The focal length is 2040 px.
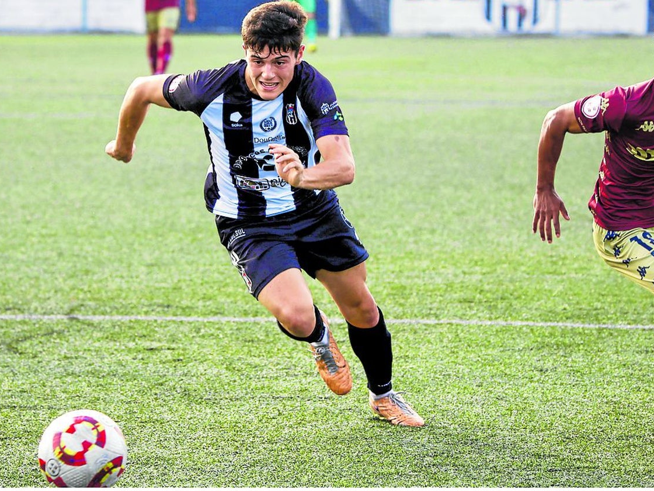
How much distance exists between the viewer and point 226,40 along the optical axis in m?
54.3

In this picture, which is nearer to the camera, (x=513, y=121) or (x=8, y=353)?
(x=8, y=353)

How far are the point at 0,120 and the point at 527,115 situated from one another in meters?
7.27

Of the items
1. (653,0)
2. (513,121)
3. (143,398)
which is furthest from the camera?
(653,0)

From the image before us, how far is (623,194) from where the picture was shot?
9071mm

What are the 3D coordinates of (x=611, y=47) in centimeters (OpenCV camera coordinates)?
(674, -469, 4839)

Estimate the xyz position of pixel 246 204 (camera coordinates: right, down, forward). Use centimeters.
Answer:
(-34, -17, 864)

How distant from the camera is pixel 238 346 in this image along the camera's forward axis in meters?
10.7

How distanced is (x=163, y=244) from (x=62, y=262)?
1.21 meters

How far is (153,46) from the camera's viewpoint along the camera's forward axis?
112ft

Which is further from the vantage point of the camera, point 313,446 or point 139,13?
point 139,13

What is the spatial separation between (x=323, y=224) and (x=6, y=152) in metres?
14.5

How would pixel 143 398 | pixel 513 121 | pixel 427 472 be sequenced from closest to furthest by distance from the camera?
1. pixel 427 472
2. pixel 143 398
3. pixel 513 121

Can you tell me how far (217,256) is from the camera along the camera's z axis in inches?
573

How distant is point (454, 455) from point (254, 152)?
5.02 ft

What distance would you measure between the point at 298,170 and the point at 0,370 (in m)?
2.79

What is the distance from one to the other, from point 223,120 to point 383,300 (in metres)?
4.29

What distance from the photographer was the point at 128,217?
55.4 ft

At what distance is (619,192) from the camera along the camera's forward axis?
909 centimetres

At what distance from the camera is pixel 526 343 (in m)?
10.8

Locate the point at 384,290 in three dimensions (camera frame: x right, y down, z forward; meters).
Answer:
(0.36, 0.29, 12.96)

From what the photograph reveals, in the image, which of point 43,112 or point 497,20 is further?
point 497,20

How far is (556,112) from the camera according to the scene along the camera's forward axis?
886cm
